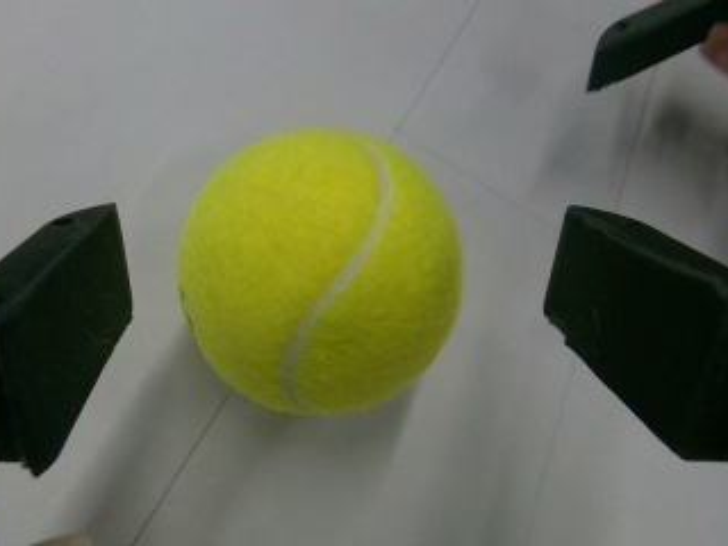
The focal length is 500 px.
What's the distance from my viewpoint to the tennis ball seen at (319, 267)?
About 8.9 cm.
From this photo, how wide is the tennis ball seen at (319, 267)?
6.0 cm or so.
